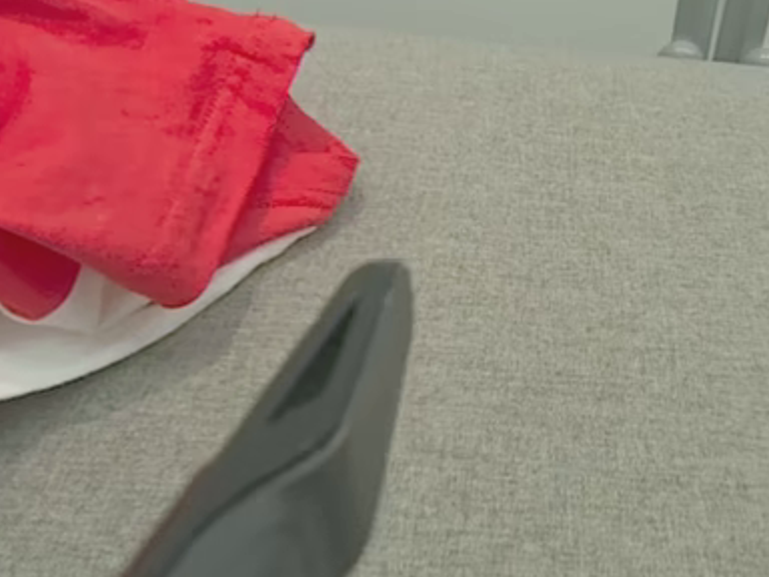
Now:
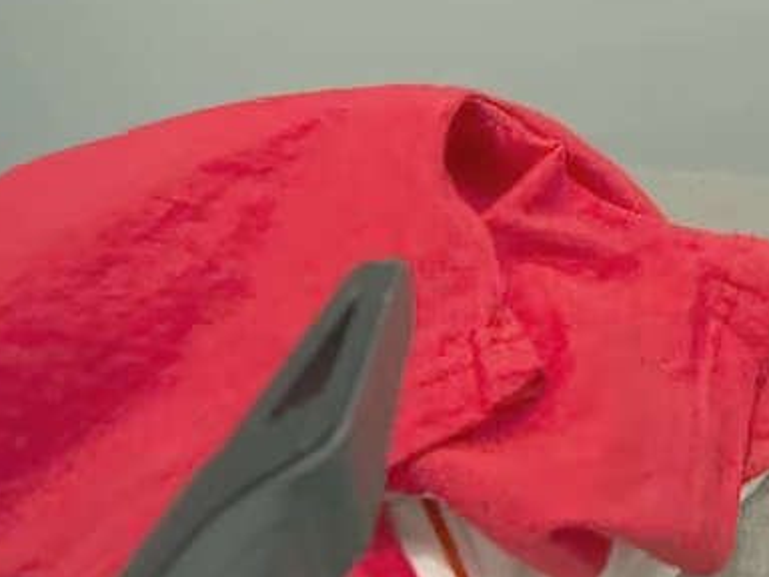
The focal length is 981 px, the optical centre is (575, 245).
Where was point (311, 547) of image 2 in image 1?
on the gripper
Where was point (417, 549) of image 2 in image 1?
out of view
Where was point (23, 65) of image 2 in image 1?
out of view
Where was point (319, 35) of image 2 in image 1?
out of view
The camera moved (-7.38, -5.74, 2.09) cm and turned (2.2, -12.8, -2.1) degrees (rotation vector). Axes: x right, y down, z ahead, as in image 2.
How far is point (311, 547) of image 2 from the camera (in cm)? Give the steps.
Same point in image 1: it moves with the camera, so can't triangulate
Depth ≈ 8.0 cm
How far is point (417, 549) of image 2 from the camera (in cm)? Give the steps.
Same point in image 1: out of view, so can't triangulate
Depth ≈ 22.5 cm
